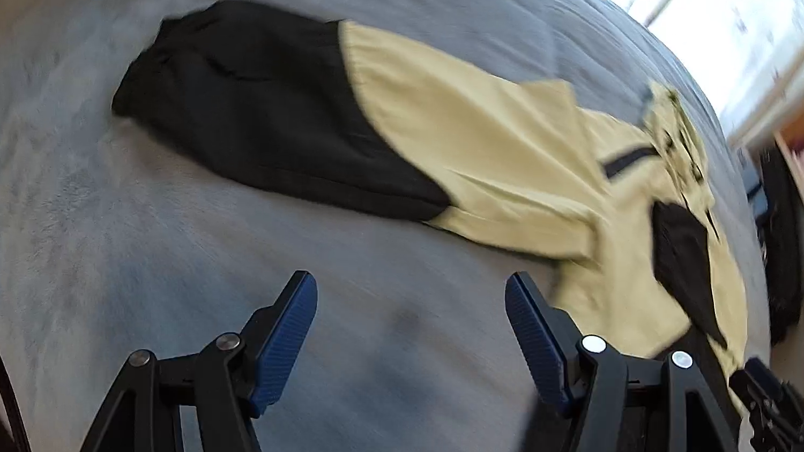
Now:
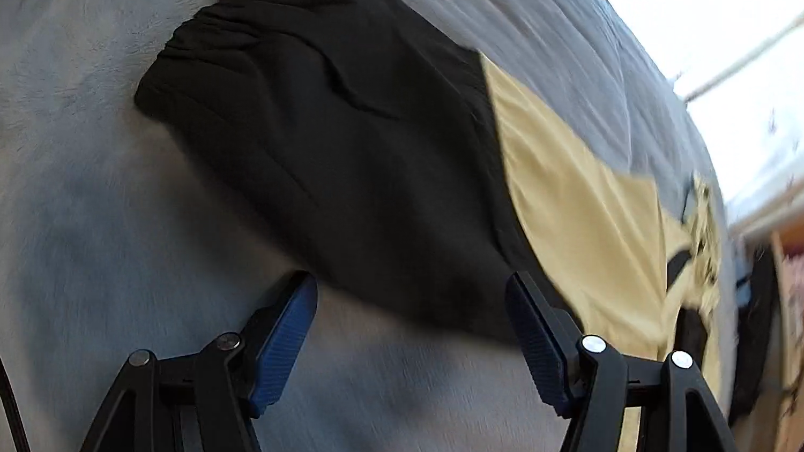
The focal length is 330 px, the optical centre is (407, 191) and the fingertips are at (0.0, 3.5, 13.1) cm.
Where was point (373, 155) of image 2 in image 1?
[245, 102]
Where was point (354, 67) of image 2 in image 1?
[231, 56]
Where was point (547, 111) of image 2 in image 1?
[413, 45]
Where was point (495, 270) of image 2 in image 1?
[359, 162]
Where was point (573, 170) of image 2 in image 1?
[435, 80]
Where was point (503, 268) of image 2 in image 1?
[365, 160]
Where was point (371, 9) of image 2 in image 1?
[239, 19]
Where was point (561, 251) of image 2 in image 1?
[431, 143]
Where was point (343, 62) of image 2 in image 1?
[221, 56]
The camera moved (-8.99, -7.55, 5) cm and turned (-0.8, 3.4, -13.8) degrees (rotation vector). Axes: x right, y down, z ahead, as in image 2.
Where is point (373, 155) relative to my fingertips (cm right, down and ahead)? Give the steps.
Same point in image 1: (245, 102)
Lens distortion: too large to triangulate
Depth ≈ 14.7 cm
Right of the camera = (x - centre x) * depth / focal length = (373 - 407) * 14.7 / 330 = -1.5 cm
Down from the camera = (y - centre y) * depth / focal length = (155 - 191) * 14.7 / 330 = -1.6 cm
Offset = (right, down, depth) - fingertips = (-1.5, -1.6, 14.7) - (0.0, 3.5, 13.1) = (-1.5, -5.1, 1.6) cm
If I closed now, would that point be between the fingertips? no
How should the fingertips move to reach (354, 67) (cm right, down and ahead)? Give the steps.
Same point in image 1: (231, 56)
Lens distortion: too large to triangulate
Depth ≈ 15.1 cm
Right of the camera ≈ -2.6 cm
Down from the camera ≈ -6.1 cm
Offset = (right, down, depth) - fingertips = (-2.6, -6.1, 15.1) - (0.0, 3.5, 13.1) = (-2.6, -9.6, 2.0) cm
If I closed now, would that point be between the fingertips? no
